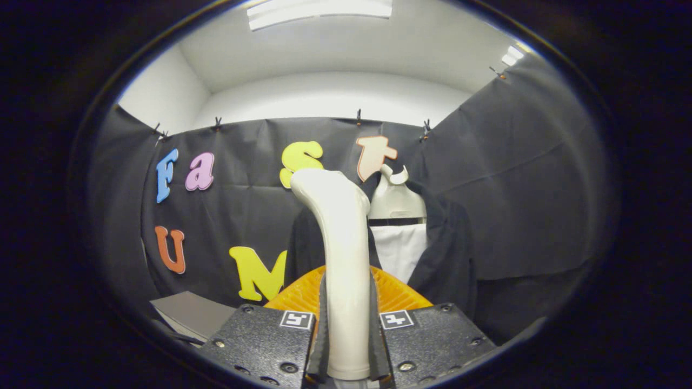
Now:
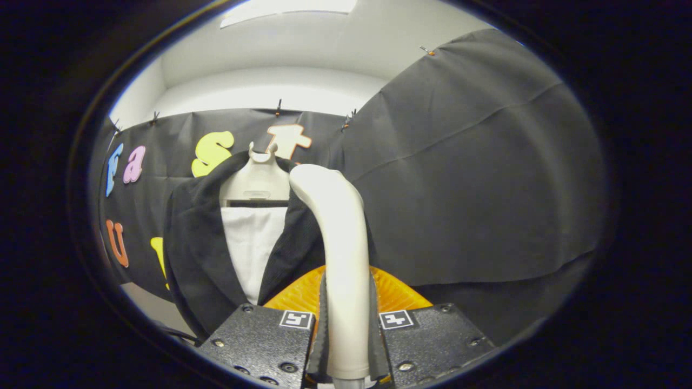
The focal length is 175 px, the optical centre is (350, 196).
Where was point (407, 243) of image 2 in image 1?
[492, 246]
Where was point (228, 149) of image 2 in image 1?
[318, 159]
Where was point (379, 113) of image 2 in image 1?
[463, 130]
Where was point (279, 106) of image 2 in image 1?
[358, 115]
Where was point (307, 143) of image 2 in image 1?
[394, 155]
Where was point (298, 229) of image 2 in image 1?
[444, 240]
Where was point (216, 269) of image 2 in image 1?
hidden
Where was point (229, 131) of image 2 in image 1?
[315, 140]
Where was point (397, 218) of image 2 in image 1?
[485, 226]
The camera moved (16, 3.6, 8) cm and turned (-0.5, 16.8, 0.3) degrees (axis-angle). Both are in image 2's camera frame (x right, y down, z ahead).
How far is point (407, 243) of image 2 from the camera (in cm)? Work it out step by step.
In image 1: (492, 246)
Lens distortion: too large to triangulate
Depth by eye ≈ 38.8 cm
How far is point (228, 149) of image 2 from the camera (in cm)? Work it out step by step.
In image 1: (318, 159)
Lens distortion: too large to triangulate
Depth by eye ≈ 53.4 cm
